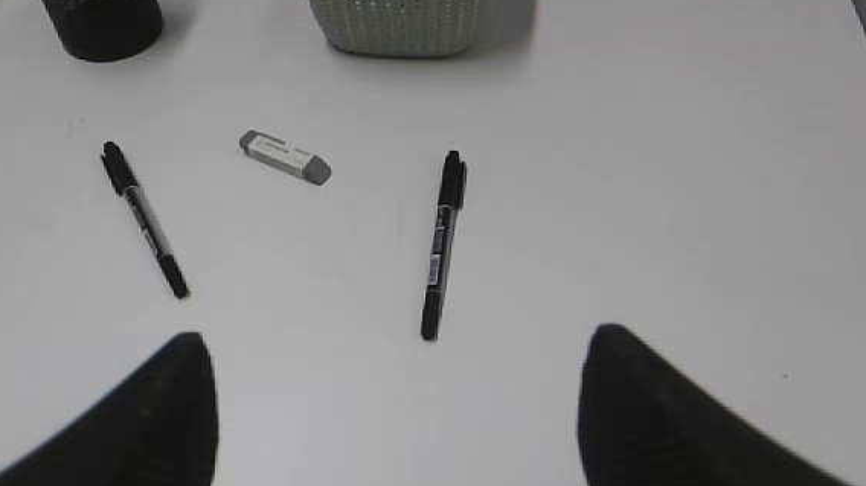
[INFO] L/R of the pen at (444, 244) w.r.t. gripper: right
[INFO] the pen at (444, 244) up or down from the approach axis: down
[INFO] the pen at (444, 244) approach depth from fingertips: 12in
